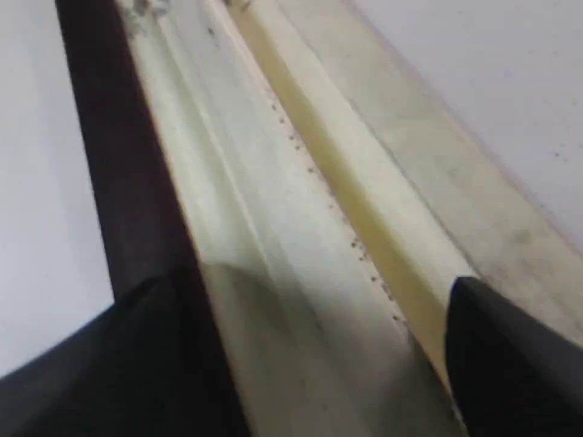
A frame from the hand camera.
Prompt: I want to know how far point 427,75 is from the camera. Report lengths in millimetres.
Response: 148 millimetres

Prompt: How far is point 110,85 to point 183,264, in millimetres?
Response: 51 millimetres

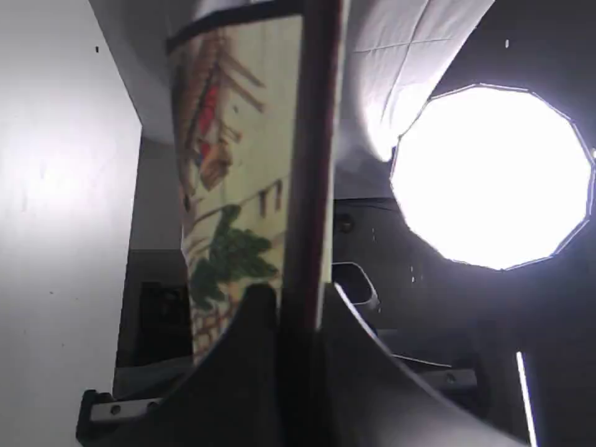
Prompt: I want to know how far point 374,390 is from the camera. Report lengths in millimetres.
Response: 77 millimetres

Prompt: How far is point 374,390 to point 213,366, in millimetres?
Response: 24 millimetres

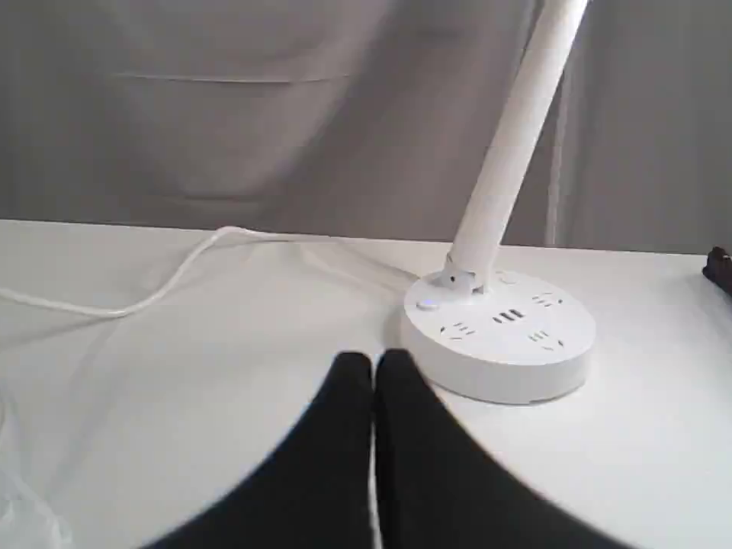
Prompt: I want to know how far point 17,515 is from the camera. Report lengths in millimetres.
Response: 322 millimetres

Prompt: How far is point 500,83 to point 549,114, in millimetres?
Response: 119 millimetres

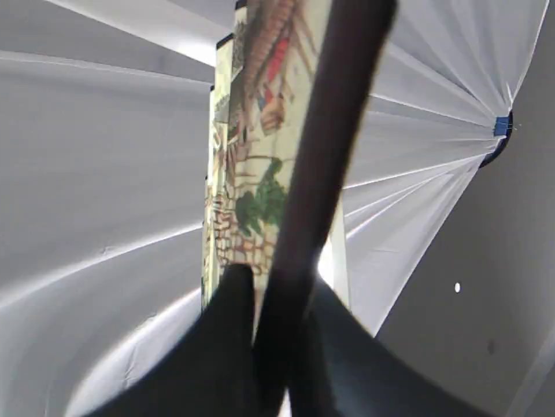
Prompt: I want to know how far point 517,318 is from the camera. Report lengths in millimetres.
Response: 3548 millimetres

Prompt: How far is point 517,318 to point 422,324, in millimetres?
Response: 642 millimetres

